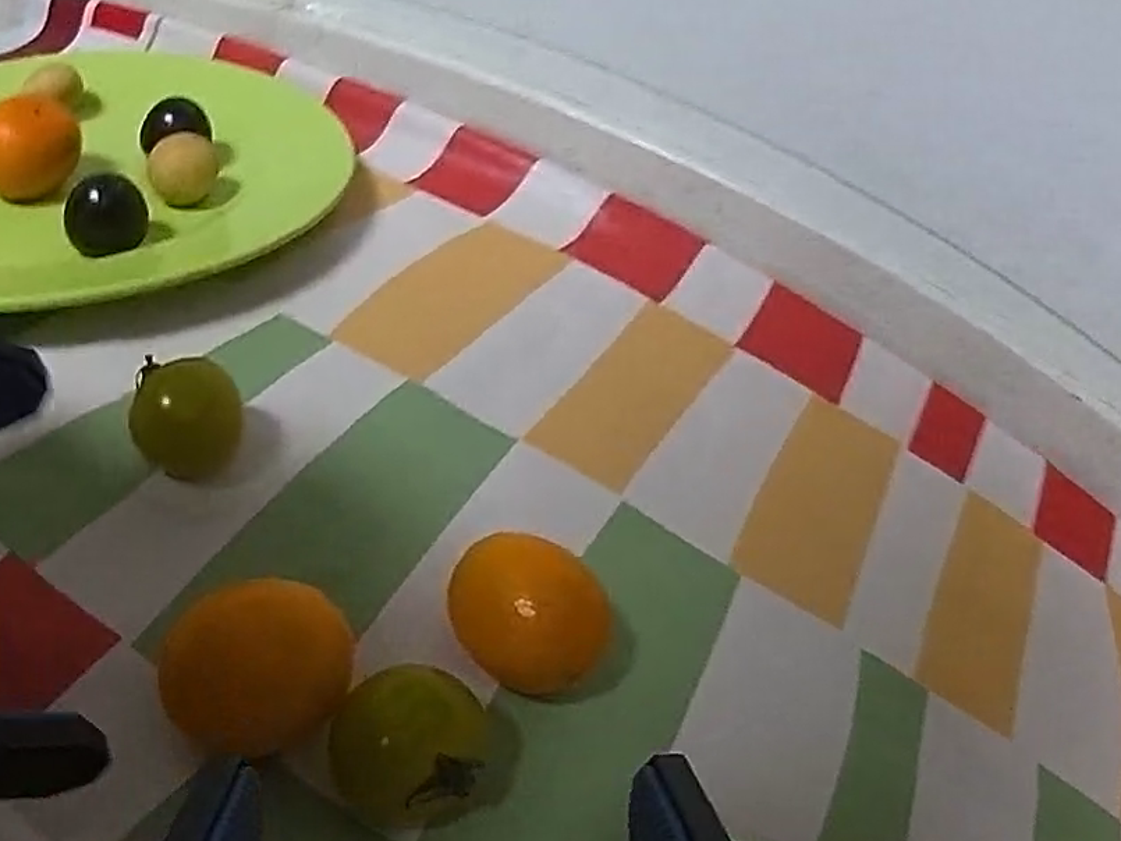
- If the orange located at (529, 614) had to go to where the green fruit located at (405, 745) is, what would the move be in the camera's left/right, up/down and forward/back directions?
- left by 2.3 cm / down by 2.1 cm / back by 2.3 cm
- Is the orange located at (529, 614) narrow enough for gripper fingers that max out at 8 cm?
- yes
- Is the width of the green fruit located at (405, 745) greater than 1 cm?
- yes
